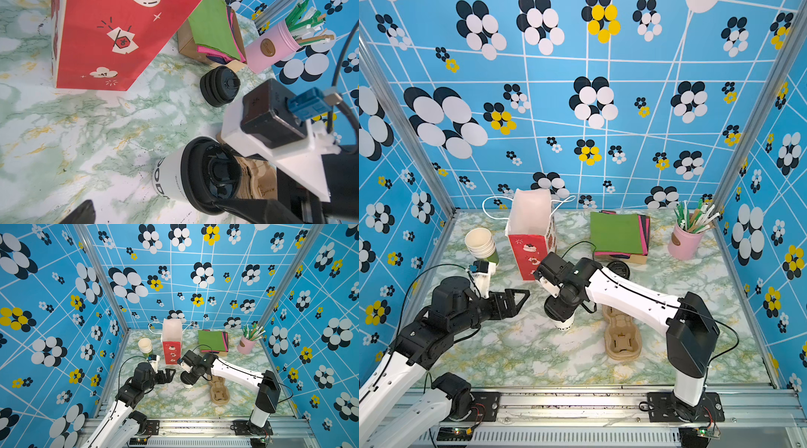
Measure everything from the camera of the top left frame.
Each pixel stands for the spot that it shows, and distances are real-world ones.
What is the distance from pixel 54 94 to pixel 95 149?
9.6 centimetres

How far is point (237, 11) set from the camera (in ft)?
2.508

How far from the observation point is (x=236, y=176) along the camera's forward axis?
0.220 metres

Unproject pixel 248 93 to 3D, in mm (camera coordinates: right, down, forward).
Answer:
(49, -12, 123)

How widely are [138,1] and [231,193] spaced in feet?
0.710

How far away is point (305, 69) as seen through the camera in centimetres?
70.7

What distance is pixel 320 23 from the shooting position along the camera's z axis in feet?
1.632

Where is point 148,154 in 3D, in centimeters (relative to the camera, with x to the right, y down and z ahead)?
(-5.3, 7.0, 31.1)

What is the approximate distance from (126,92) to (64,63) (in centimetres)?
12.3

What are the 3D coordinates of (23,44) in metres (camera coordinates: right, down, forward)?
(-0.229, -0.093, 0.254)

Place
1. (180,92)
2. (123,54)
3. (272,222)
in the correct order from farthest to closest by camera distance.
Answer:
(180,92) → (123,54) → (272,222)

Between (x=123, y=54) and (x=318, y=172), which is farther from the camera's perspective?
(x=123, y=54)

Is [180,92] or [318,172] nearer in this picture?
[318,172]

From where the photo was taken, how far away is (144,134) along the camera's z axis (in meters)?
0.319

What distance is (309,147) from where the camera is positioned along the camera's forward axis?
103mm

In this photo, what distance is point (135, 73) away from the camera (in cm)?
27.0

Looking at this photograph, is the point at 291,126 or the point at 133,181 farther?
the point at 133,181

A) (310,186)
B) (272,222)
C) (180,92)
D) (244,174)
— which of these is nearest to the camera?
(272,222)

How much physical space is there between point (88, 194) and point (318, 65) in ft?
2.745

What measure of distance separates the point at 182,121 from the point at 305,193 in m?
0.260

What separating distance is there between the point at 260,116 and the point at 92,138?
247 millimetres

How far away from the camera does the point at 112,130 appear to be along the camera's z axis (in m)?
0.287

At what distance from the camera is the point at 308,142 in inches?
4.07
